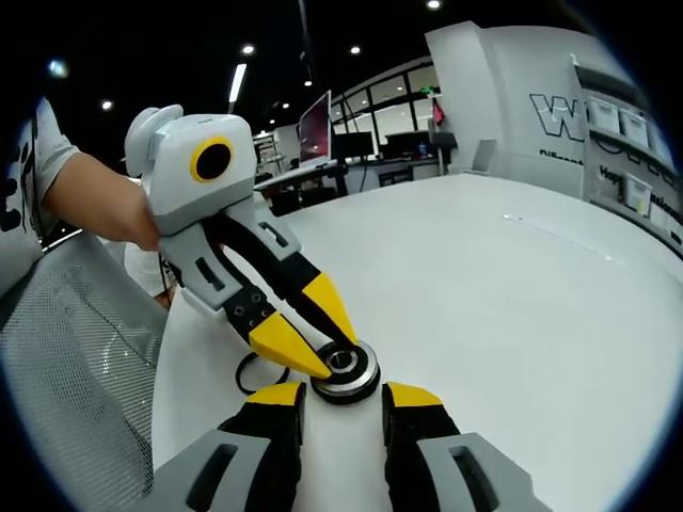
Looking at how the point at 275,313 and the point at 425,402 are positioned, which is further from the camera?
the point at 275,313

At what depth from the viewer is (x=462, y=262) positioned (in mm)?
239

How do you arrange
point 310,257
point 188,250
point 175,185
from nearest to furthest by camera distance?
point 175,185
point 188,250
point 310,257

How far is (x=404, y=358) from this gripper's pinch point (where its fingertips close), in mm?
42

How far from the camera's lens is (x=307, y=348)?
11.4 centimetres

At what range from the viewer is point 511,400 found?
9.2 cm

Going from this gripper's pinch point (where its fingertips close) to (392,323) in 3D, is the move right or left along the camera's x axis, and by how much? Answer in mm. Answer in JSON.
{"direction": "right", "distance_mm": 35}

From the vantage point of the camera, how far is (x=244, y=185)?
0.439 ft

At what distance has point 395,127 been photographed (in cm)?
328.4

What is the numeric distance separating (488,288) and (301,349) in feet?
0.600

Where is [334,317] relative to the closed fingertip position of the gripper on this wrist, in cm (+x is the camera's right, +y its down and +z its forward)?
(-1.0, -3.4, 0.7)

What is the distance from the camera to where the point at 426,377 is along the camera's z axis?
0.415 feet

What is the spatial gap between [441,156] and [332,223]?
89.31 inches

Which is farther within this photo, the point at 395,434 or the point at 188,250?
the point at 188,250

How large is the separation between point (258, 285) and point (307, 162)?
26.38 inches

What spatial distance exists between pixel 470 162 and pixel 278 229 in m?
2.443

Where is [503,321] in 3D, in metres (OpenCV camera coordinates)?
(0.131, 0.042, 0.149)

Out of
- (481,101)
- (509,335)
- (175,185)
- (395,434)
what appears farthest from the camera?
(481,101)

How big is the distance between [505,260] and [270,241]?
25.8 centimetres

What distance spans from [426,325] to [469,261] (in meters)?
0.122

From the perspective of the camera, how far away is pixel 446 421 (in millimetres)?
63

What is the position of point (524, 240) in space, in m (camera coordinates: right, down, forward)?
(0.274, -0.046, 0.260)

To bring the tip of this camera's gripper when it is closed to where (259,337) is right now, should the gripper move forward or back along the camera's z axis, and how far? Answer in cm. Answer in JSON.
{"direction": "back", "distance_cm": 2.0}

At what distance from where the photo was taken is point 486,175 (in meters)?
1.631

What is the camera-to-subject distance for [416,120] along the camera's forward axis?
2867 millimetres

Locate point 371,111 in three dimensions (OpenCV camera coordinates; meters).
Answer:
(0.519, -2.967, 3.418)

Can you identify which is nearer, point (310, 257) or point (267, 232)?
point (267, 232)
